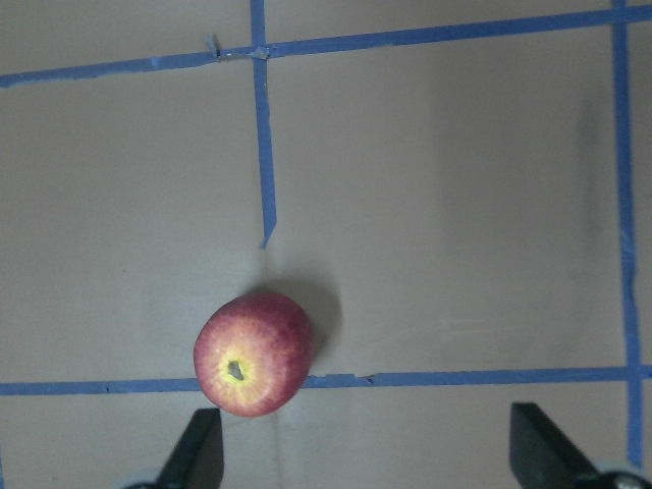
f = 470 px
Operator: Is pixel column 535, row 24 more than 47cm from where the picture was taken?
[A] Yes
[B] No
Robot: [B]
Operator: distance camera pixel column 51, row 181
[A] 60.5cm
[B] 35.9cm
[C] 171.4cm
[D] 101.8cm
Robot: [B]
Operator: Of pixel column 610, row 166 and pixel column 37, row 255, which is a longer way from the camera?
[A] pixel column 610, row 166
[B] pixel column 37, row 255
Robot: [B]
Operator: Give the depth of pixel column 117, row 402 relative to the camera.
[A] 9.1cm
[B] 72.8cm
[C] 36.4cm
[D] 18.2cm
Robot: [C]
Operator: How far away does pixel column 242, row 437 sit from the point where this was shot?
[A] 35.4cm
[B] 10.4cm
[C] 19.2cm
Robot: [A]
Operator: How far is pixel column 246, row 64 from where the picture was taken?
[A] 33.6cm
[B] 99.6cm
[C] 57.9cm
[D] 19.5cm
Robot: [A]
